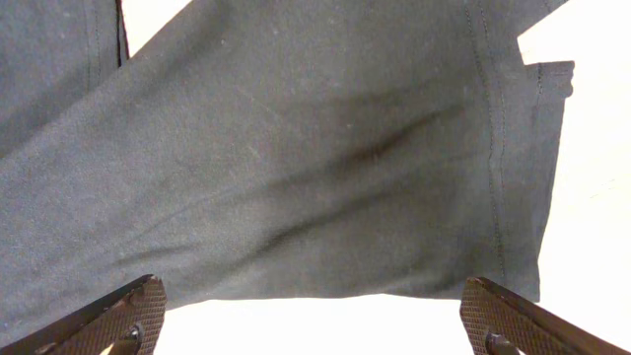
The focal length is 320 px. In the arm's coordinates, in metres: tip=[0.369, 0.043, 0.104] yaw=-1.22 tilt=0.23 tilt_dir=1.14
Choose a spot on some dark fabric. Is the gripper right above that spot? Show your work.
Dark fabric: pixel (306, 156)
Going straight down, the gripper lands at: (342, 185)
Gap right in the image: about -0.024 m
Gap up in the image: about 0.017 m
Image right, in the arm's axes = (cos(yaw), sin(yaw)) = (cos(-1.22), sin(-1.22)) = (0.344, -0.939)
Image up, in the arm's axes = (-sin(yaw), cos(yaw)) = (0.939, 0.344)
Move = gap right * image right + gap up * image up = -0.024 * (0.344, -0.939) + 0.017 * (0.939, 0.344) = (0.008, 0.028) m
Target = tip + move = (0.369, 0.043) + (0.008, 0.028) = (0.377, 0.071) m
Length of the move = sqrt(0.008^2 + 0.028^2) = 0.029 m
Lined up (within 0.02 m)? 0.029 >= 0.02, so no
